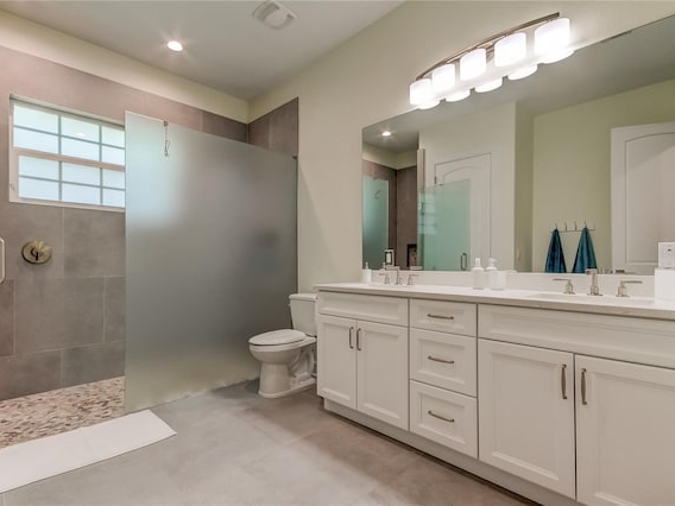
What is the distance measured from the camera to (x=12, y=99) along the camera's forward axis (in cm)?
244

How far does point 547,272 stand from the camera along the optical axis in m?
1.87

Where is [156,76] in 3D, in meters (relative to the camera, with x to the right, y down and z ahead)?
(-1.60, -1.55, 3.08)

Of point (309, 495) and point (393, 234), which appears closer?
point (309, 495)

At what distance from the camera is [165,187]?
2369mm

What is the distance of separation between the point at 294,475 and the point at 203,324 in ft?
4.38

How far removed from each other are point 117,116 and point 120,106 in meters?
0.10

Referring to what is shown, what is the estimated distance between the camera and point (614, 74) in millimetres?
1700

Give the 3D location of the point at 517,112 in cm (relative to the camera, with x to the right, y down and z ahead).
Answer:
(97, -76, 199)

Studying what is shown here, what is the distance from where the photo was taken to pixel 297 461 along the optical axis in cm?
173

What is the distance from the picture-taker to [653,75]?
1.62 metres

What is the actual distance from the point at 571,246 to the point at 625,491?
1.02m

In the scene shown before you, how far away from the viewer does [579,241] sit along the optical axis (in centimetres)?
179

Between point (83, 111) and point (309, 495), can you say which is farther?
point (83, 111)

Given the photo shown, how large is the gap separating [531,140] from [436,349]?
3.94ft

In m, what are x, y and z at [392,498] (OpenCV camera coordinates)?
(0.22, 1.01, 1.48)

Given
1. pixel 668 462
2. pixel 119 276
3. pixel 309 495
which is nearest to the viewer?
pixel 668 462

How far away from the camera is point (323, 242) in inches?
120

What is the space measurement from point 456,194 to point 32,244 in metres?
2.95

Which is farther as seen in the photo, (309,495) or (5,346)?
(5,346)

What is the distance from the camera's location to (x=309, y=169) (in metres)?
3.16

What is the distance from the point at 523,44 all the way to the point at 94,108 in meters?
3.00

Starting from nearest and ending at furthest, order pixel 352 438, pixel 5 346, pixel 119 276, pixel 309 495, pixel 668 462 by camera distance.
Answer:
pixel 668 462, pixel 309 495, pixel 352 438, pixel 5 346, pixel 119 276
